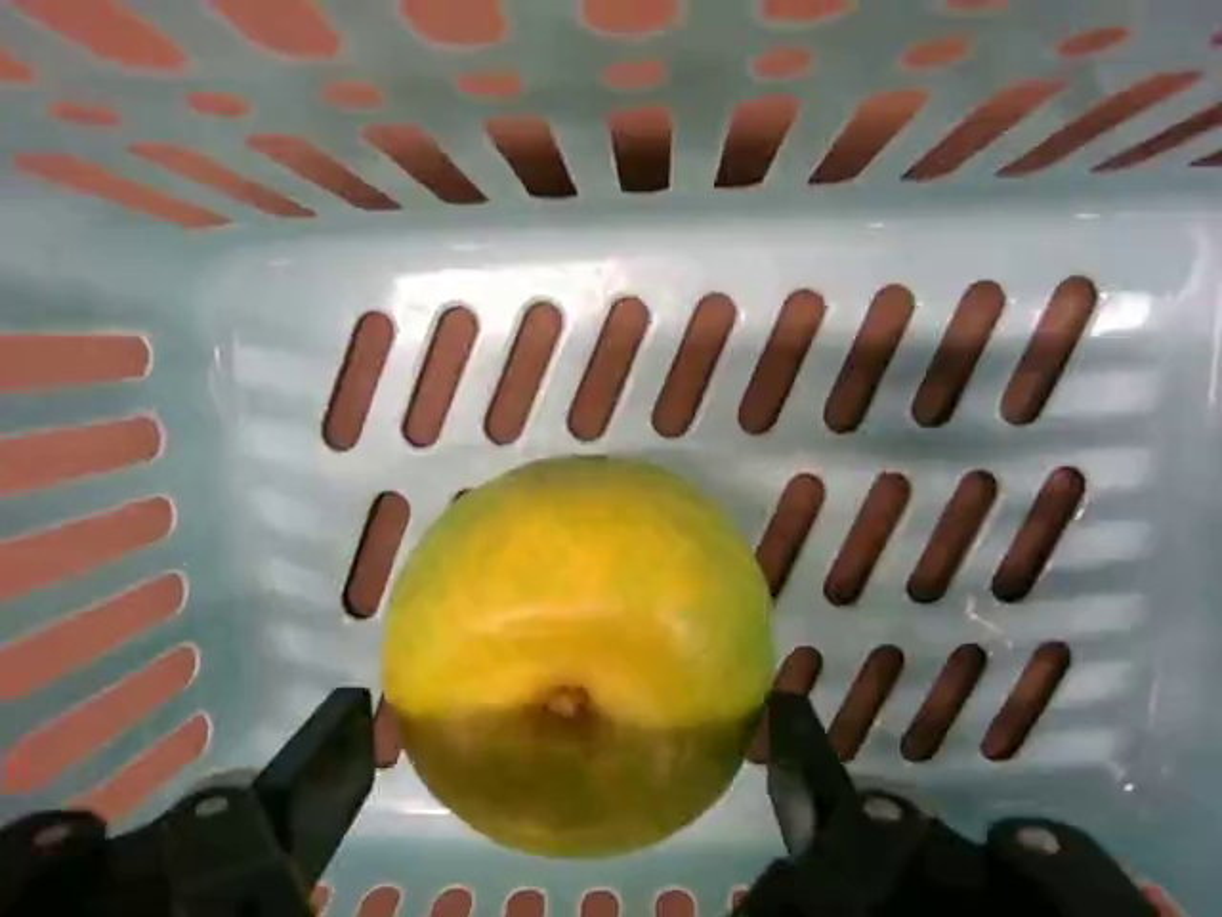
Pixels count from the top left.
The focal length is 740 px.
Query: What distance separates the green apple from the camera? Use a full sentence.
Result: The green apple has a depth from the camera of 0.125 m.
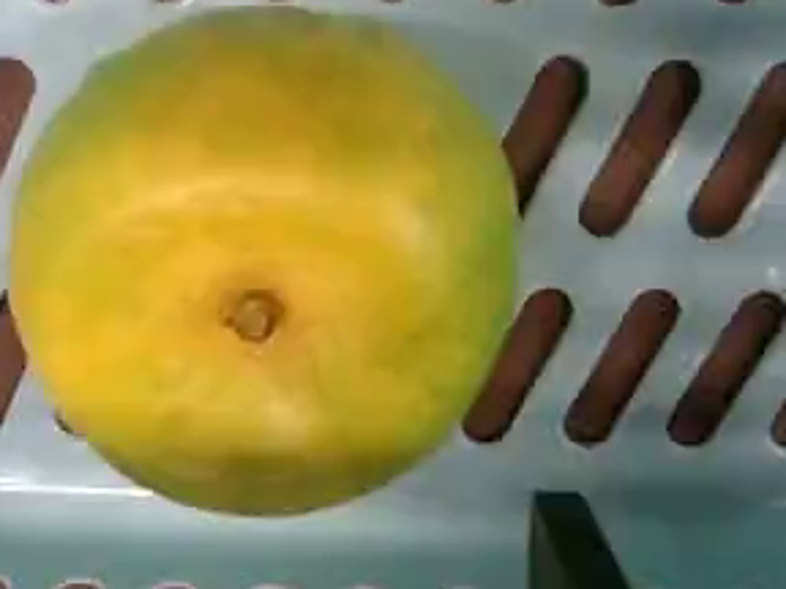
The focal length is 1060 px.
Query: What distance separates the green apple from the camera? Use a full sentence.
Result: The green apple has a depth from the camera of 0.146 m.
